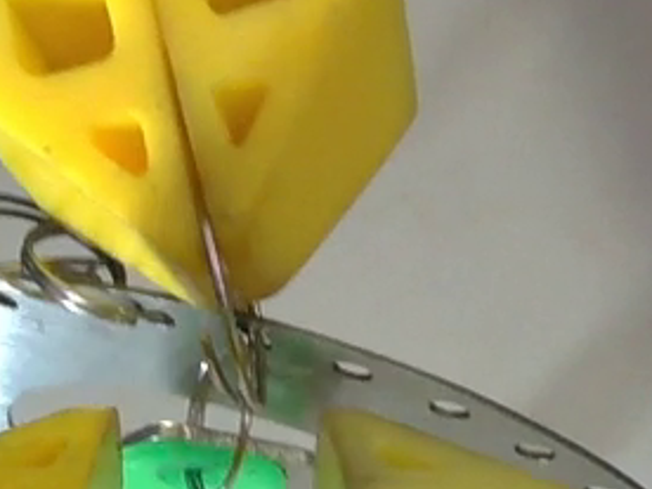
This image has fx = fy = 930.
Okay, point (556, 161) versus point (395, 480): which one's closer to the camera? Point (395, 480)
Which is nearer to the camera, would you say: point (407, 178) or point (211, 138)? Point (211, 138)
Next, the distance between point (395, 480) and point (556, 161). Approx. 31.3 centimetres
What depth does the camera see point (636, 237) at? Approx. 35.9 centimetres
